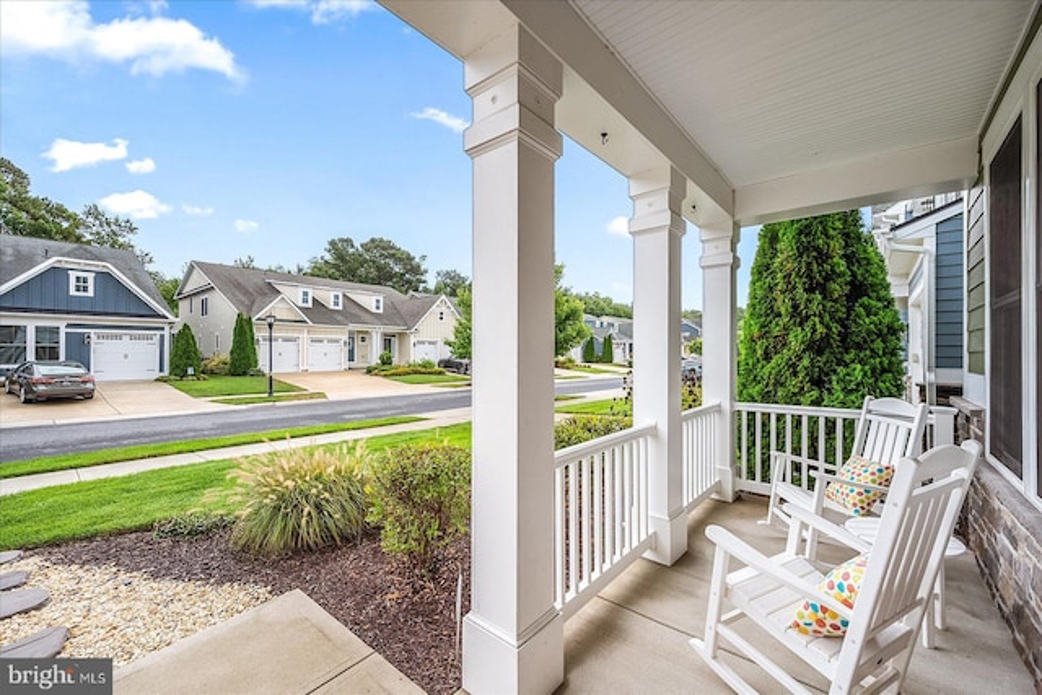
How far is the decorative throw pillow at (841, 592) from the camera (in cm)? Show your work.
Opposite edges: (856, 556), (831, 638)
Physical size: about 26.9 cm
Size in pixels = sqrt((856 - 831)^2 + (638 - 556)^2) = 86 px
Focal length: about 430 px
Depth = focal length * physical size / size in pixels = 430 * 26.9 / 86 = 134.5 cm
